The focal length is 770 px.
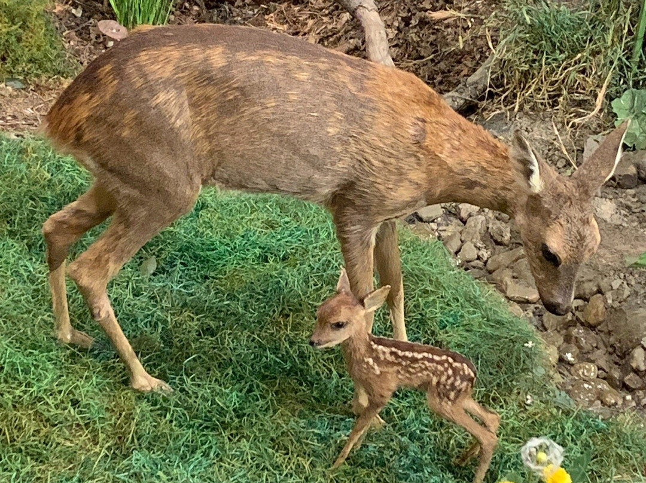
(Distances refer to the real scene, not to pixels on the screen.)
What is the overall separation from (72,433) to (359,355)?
127cm

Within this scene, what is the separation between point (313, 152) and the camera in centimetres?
316

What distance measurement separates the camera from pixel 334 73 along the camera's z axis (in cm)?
317

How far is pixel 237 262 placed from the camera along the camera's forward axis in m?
4.24

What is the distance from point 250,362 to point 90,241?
1.25 meters

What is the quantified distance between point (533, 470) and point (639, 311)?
1.74 meters

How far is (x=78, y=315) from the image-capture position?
3.82 metres

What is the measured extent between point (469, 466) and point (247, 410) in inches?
39.2

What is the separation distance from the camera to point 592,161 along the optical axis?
10.6 feet

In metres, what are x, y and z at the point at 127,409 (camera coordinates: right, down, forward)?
(-0.86, 0.74, 3.39)

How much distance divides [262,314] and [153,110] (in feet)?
4.38

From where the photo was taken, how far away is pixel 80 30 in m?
6.15

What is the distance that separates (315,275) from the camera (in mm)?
4180

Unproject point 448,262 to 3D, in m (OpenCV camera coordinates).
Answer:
(0.73, 0.12, 4.52)

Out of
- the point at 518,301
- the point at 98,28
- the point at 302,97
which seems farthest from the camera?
the point at 98,28

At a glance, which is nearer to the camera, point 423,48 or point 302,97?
point 302,97

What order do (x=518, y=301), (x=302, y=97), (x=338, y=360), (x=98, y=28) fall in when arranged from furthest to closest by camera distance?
(x=98, y=28) → (x=518, y=301) → (x=338, y=360) → (x=302, y=97)

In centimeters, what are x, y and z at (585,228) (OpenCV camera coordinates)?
(109, -6, 321)

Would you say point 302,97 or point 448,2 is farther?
point 448,2

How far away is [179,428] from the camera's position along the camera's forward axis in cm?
335

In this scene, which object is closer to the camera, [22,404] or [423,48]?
[22,404]

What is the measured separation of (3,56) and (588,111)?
413 cm

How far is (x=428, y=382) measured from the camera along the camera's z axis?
3.00 m
